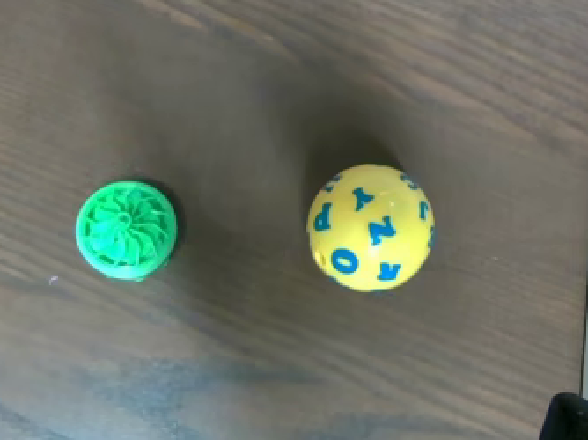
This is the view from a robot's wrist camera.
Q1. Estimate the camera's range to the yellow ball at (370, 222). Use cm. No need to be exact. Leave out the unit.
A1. 27

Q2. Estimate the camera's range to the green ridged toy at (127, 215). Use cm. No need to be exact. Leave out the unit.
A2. 30

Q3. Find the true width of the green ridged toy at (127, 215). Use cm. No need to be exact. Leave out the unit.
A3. 5

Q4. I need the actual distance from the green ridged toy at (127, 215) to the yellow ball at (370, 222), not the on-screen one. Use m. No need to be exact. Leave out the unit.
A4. 0.12

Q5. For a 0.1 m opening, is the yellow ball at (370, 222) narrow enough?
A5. Yes.

